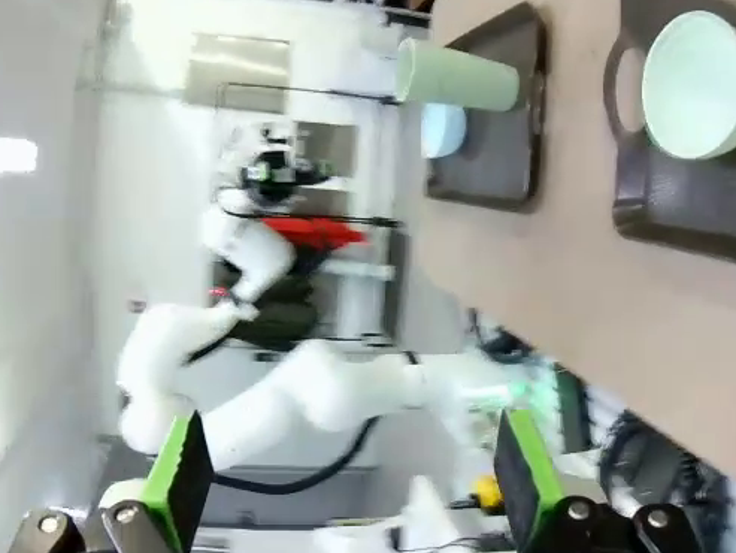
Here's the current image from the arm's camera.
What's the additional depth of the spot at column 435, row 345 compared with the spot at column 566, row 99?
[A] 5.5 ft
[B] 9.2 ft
[B]
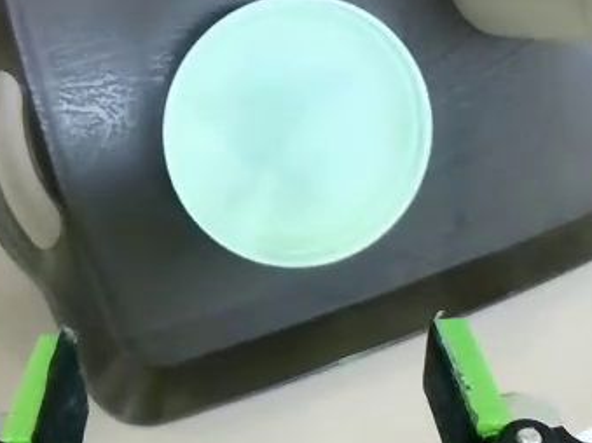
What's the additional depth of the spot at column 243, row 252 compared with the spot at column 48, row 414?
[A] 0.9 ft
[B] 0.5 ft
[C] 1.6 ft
[B]
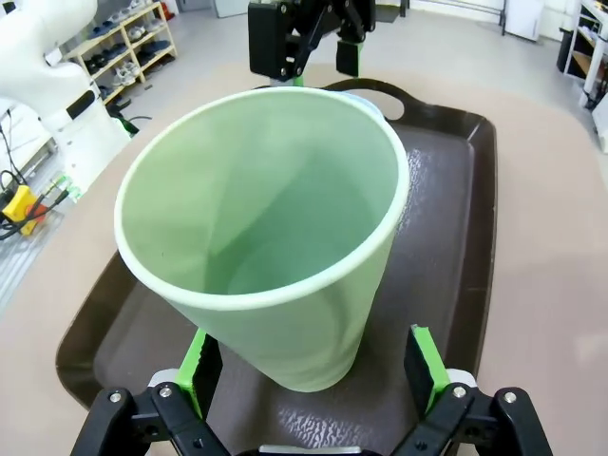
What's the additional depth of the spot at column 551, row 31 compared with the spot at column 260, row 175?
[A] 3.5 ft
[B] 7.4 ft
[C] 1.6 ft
[B]
